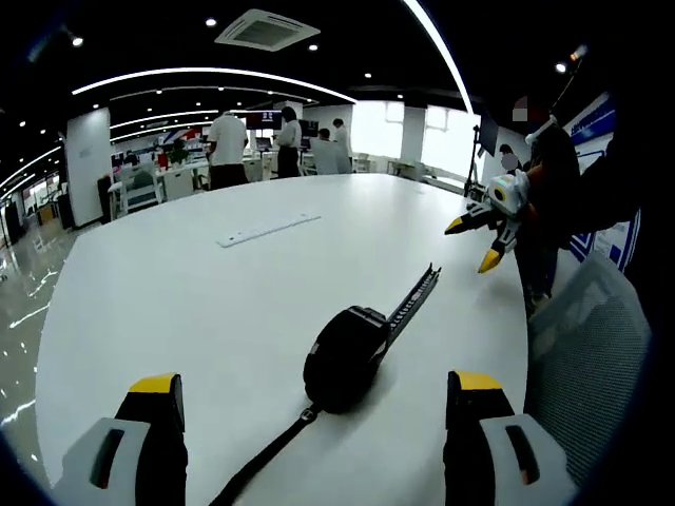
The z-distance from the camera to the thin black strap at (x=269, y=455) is 129 mm.
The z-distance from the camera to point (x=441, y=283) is 393 mm.
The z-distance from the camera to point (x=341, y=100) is 5648 mm.
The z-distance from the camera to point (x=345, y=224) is 627 mm.
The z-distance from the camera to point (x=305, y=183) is 1190 mm.
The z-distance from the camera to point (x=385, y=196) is 1083 mm.
